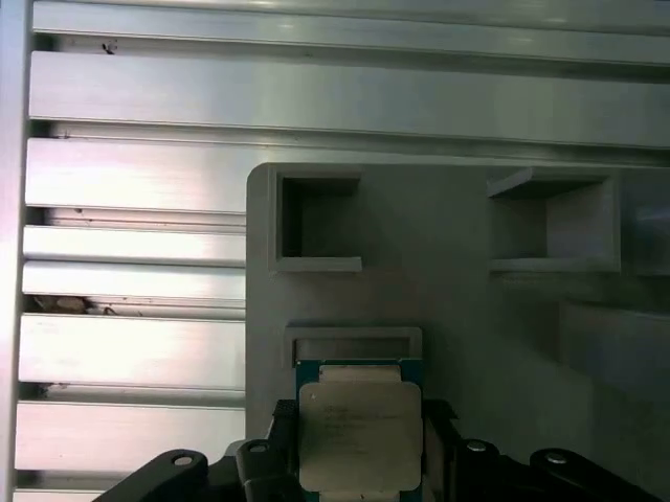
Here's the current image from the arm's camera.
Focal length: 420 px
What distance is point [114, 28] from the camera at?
187 millimetres
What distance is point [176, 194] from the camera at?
188 millimetres
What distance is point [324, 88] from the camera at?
186 millimetres
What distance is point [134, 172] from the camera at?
188 millimetres
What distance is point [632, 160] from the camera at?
190 millimetres
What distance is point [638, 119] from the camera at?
185 millimetres
